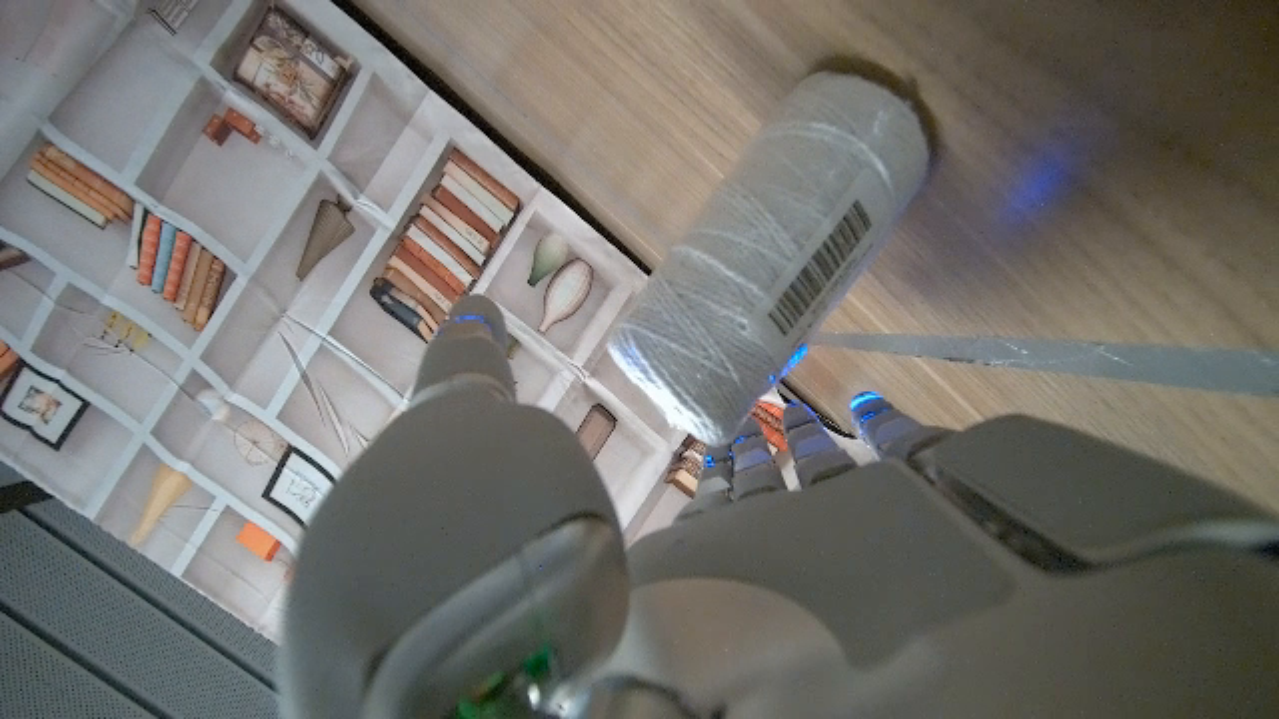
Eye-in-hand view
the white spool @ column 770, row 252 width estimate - 47 mm
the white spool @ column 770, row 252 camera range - 120 mm
